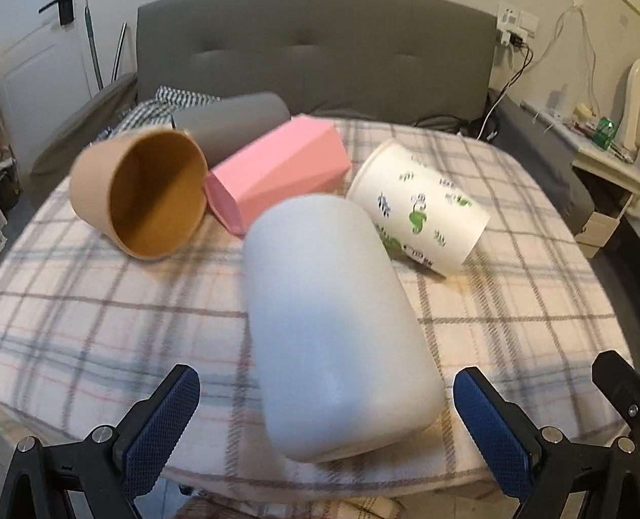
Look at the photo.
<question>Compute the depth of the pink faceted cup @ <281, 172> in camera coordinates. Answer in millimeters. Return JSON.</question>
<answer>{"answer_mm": 200}</answer>
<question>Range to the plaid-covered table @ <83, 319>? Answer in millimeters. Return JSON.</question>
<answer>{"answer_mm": 163}</answer>
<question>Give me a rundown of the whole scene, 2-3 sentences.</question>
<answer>Several cups and cylindrical containers lie on their sides on a surface covered with a plaid cloth, including a brown one, a pink faceted one, a grey one, a leaf-printed one and a big white one in front. Two dark gripper fingers with blue pads come in from the bottom corners. Behind the surface is a grey padded backrest, with a door on the left and cables plugged into a wall socket on the right.</answer>
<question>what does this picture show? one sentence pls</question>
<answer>An open gripper with blue-padded fingers faces a group of cups and containers lying on a plaid-covered surface in a room.</answer>
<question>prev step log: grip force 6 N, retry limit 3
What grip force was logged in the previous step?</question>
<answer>6 N</answer>
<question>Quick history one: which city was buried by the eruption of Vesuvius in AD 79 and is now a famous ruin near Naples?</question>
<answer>Pompeii was buried by the eruption of Vesuvius in AD 79.</answer>
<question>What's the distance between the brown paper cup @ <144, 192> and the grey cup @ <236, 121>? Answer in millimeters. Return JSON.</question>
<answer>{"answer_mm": 100}</answer>
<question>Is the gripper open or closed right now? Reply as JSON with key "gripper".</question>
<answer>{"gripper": "open"}</answer>
